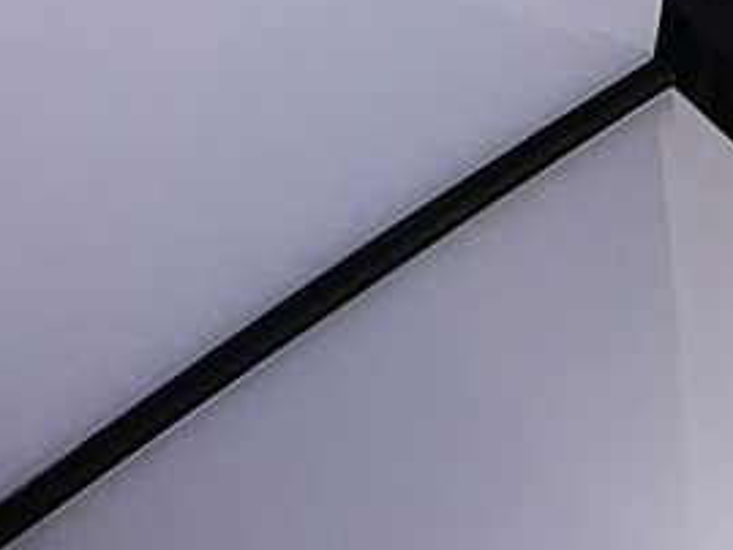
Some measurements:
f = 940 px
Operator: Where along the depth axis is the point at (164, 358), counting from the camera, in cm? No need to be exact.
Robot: 93 cm
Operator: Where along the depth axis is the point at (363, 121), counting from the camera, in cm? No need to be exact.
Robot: 83 cm
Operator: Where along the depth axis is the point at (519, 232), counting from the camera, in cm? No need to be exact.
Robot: 98 cm
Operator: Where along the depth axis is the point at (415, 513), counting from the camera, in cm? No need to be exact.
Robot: 87 cm
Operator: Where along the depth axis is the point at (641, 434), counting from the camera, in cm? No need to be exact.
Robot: 85 cm
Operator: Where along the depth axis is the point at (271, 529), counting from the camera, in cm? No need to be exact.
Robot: 89 cm
